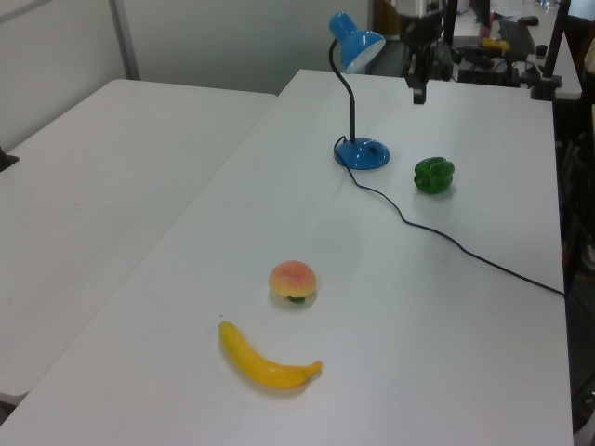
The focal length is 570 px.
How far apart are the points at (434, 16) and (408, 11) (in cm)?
5.4
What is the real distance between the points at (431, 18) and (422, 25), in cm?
2.3
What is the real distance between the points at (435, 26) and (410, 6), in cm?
6.2
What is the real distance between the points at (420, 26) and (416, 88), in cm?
13.0
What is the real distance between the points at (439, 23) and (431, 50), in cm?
6.1
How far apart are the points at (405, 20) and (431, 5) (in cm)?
5.3
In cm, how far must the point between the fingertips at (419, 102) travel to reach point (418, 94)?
2.8
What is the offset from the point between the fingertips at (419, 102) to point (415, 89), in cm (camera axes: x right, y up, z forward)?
-1.5, 1.9, -2.7
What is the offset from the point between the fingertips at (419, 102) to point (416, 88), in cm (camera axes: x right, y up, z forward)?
-1.2, 2.0, -3.1
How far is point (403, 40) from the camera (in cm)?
101.8
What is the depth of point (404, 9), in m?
0.973
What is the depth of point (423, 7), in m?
0.958
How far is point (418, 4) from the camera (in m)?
0.955
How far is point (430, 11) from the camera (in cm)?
96.3
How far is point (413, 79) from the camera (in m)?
1.037
